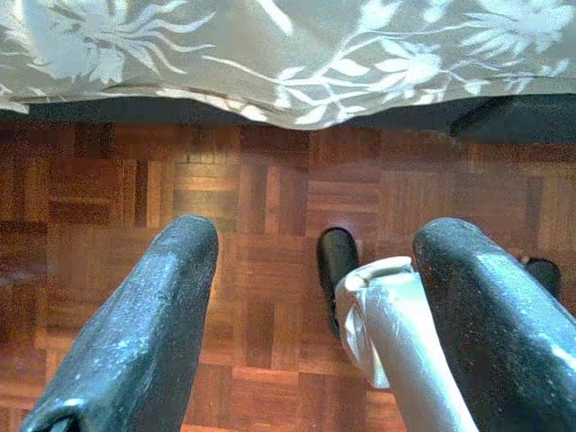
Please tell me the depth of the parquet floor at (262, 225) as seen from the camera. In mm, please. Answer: 692
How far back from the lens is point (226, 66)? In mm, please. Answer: 330
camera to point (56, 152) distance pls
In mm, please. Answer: 711
